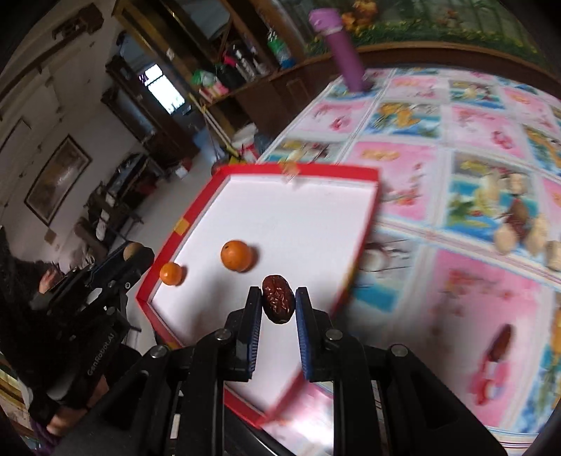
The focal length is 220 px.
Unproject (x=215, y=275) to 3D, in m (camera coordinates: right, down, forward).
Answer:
(-0.074, 0.046, 0.245)

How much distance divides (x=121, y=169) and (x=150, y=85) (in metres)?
2.567

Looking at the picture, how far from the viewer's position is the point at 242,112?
1.912 meters

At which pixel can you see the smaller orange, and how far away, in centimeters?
(171, 274), 25.5 centimeters

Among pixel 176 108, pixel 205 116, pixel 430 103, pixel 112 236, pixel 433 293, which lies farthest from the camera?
pixel 176 108

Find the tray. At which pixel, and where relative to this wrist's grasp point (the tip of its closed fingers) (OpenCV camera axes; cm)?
[182, 226], offset (-14.8, -5.2, 18.1)

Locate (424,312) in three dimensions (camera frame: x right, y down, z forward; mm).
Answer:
(111, 57, 130)

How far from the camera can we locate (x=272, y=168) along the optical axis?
0.289m

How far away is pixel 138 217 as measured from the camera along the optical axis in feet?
9.369

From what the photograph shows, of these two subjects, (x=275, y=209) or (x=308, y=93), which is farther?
(x=308, y=93)

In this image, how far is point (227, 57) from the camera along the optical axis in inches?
51.85

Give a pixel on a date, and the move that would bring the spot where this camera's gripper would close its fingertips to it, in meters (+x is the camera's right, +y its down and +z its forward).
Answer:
[278,298], offset (-0.001, -0.003, -0.016)

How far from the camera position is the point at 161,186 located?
3422 millimetres

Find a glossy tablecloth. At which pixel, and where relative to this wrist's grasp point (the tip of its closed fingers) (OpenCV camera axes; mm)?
[456,281], offset (142, -1, -3)

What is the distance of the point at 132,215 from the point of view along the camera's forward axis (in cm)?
284.2

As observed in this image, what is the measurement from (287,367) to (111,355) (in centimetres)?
13.0

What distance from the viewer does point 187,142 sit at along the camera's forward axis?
10.514 feet

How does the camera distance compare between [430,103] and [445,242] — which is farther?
[430,103]

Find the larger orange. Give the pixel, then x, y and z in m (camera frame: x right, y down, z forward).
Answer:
[237, 256], at (-0.040, 0.019, 0.210)

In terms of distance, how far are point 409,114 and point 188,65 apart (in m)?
2.018

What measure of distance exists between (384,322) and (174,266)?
0.825 feet

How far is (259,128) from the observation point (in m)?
1.625
